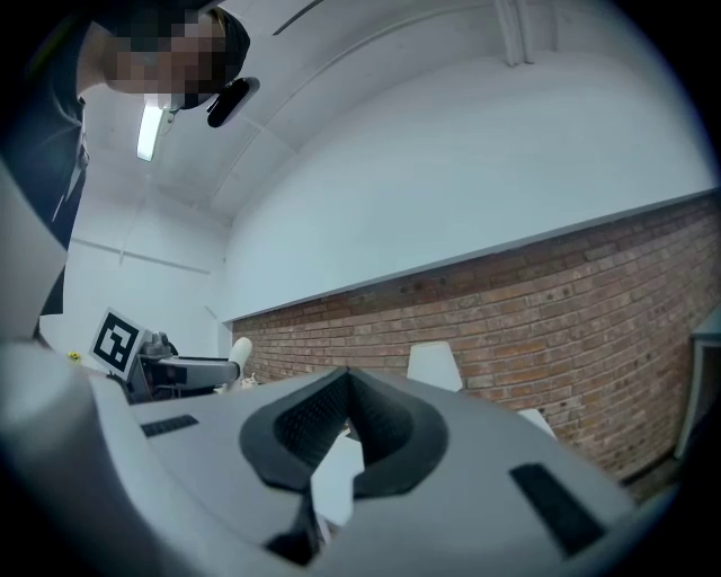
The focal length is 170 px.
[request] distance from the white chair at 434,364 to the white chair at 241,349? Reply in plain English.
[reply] Roughly 0.557 m.
